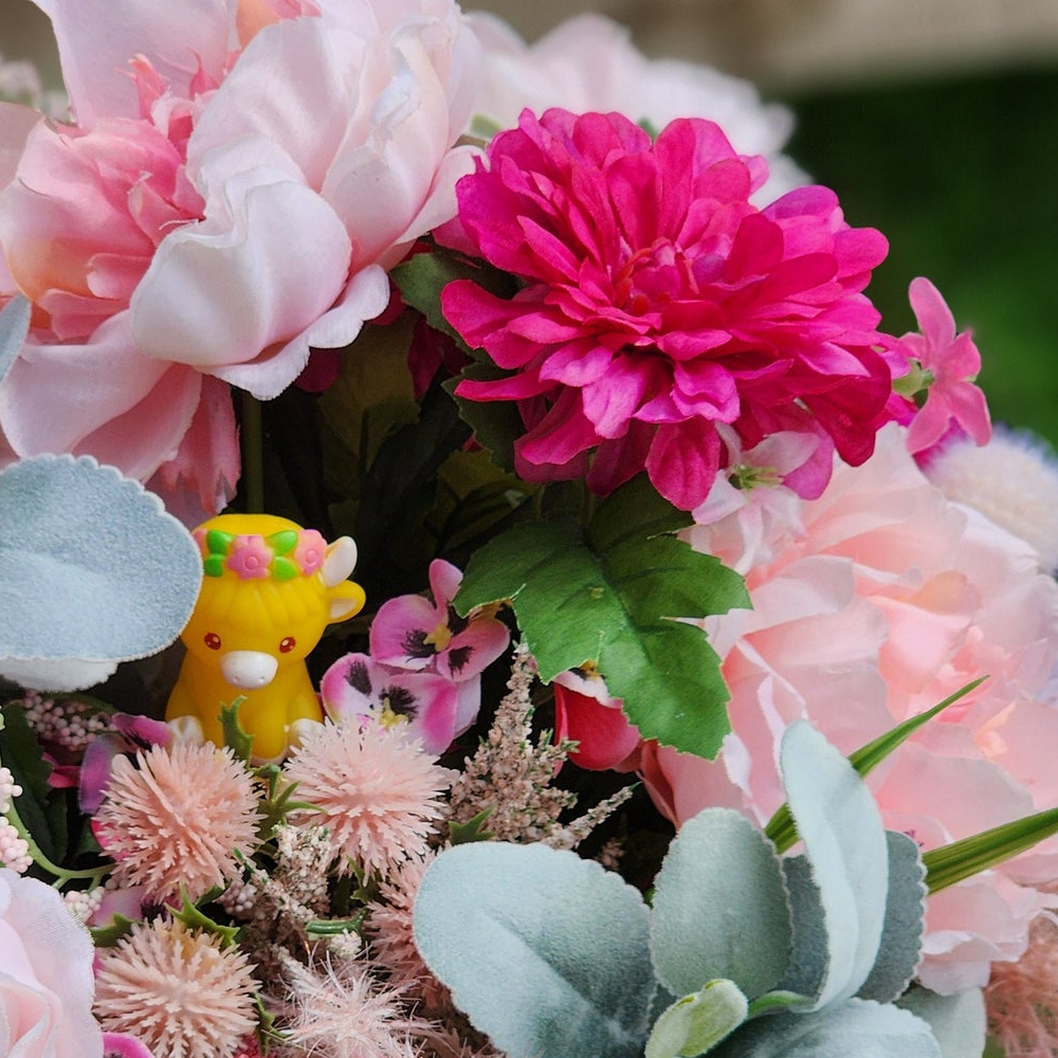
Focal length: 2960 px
Looking through the camera, the yellow toy cow figurine is about 57.4 centimeters away.
In this image, the depth of the point at <74, 768> is roughly 60.1 centimeters.
The camera sees the point at <678, 417> at a depth of 55.9 centimeters.
The camera sees the point at <0, 213> at a depth of 59.1 centimeters.
Seen from the camera, the point at <361, 842> lies at a depth of 56.4 centimeters.
